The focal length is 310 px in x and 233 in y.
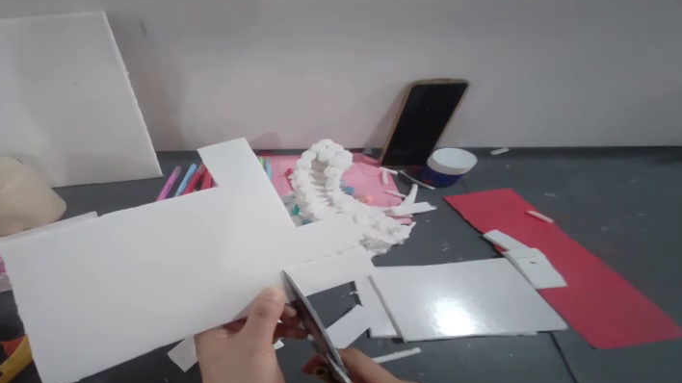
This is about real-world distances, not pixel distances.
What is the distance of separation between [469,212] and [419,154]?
15.1 cm

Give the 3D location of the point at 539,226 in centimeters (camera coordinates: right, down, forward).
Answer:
(26.1, 7.5, 57.7)

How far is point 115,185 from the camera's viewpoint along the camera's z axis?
0.51 metres

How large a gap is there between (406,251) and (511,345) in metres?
0.17

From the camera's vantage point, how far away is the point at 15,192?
1.014 ft

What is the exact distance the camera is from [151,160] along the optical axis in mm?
478

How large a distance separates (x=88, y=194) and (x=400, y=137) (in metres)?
0.57

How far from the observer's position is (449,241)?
1.692 ft

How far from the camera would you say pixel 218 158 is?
24.0cm

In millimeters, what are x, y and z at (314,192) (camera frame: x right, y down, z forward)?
(-33, 1, 413)

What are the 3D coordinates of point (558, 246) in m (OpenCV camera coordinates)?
(0.274, 0.108, 0.551)

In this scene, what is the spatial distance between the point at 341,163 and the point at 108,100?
352mm

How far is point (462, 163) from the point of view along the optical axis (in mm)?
593

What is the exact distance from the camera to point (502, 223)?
0.56 meters

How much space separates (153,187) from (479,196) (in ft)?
1.85

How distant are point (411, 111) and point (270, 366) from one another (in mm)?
512

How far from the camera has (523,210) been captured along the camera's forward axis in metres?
0.60

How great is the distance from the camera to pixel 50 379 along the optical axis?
0.14 m
